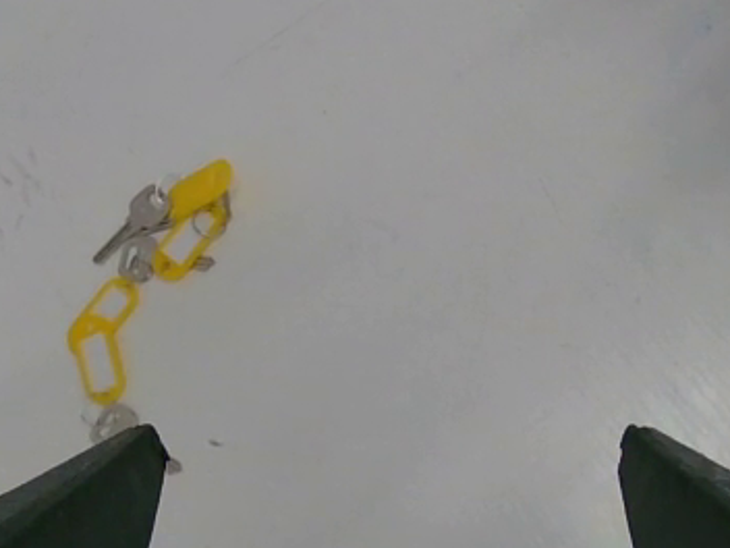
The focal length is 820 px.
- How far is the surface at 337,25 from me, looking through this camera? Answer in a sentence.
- I'd say 45.5cm.
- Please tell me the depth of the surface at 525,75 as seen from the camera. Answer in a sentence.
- It's roughly 42.0cm from the lens.
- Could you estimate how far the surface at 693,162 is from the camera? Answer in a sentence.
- It's 38.6cm away.
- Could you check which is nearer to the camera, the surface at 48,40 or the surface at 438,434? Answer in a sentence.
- The nearer one is the surface at 438,434.
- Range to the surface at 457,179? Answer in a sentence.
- Its depth is about 41.1cm.
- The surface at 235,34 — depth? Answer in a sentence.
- The camera is 46.9cm from the surface at 235,34.
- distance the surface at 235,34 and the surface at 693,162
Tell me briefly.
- Straight line: 25.6cm.
